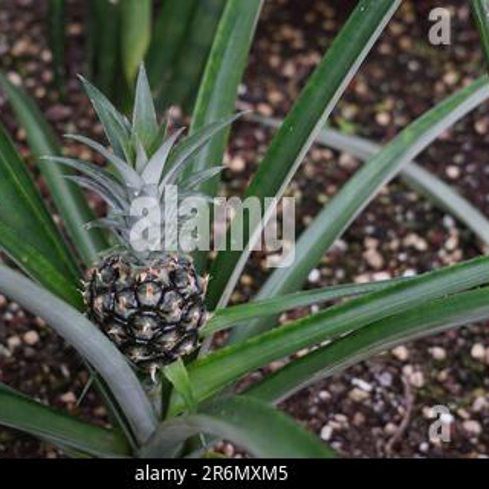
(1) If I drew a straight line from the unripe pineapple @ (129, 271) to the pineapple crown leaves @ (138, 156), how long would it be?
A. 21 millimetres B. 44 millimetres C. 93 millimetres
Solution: C
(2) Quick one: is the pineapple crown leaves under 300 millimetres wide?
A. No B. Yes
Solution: B
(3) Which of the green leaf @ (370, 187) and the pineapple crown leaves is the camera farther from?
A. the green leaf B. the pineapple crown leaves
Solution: A
